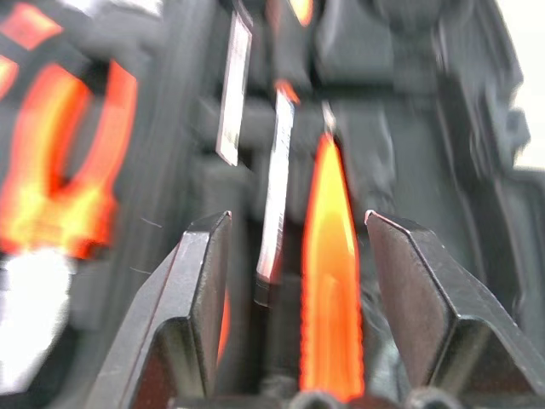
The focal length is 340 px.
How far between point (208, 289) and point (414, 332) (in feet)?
0.15

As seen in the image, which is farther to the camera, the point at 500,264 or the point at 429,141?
the point at 429,141

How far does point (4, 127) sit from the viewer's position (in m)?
0.15

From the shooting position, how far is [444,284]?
0.213 ft

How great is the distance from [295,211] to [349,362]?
0.06 meters

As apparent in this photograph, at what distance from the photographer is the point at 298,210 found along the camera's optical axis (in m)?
0.13

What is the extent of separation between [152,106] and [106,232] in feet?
0.19

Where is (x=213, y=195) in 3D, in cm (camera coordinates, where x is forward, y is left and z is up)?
(12.7, 2.2, 0.4)

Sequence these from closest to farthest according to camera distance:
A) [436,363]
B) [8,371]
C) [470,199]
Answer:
[436,363], [8,371], [470,199]

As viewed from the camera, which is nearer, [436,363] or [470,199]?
[436,363]

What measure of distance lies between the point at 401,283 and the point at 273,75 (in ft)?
0.36

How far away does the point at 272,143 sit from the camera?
5.45 inches

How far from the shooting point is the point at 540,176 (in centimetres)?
11.8

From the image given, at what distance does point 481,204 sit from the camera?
130 mm

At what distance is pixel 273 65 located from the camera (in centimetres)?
15.4

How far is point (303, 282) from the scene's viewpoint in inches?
4.71

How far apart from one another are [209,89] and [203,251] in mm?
104

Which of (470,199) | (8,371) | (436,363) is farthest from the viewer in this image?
(470,199)

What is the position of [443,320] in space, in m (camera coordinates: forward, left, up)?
(0.062, -0.032, -0.022)

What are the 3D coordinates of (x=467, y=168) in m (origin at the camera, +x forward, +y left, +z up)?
(0.137, -0.081, 0.015)

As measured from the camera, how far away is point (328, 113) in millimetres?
144

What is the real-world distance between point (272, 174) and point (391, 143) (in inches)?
2.02

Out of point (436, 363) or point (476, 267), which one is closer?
point (436, 363)
